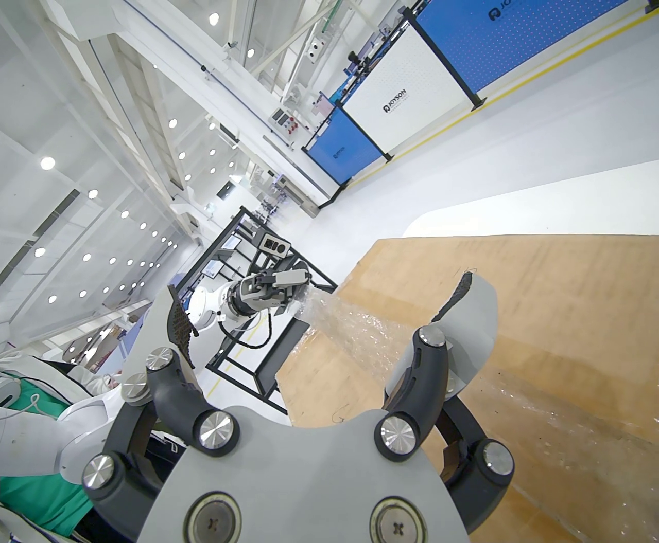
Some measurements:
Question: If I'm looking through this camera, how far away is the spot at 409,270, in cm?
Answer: 25 centimetres

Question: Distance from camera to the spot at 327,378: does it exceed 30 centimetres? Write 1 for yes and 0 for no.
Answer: 0

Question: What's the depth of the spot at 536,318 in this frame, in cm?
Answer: 13 centimetres

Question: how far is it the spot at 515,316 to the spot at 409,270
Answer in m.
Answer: 0.11 metres

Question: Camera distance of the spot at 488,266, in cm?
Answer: 17 centimetres

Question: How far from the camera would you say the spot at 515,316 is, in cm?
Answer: 14 centimetres

